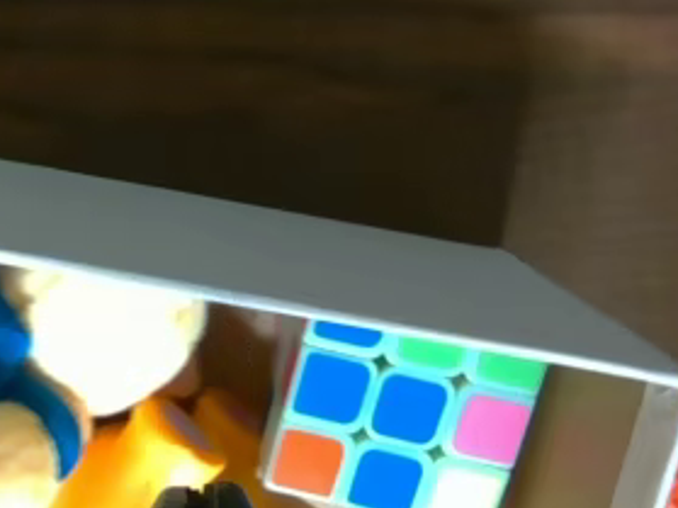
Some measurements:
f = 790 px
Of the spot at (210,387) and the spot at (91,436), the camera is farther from the spot at (210,387).
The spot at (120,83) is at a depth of 0.218 m.
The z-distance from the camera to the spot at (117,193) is 0.204 m.
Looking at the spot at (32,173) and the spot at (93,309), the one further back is the spot at (32,173).
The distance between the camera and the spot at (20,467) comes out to 0.163 m.
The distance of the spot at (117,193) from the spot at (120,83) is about 0.036 m.
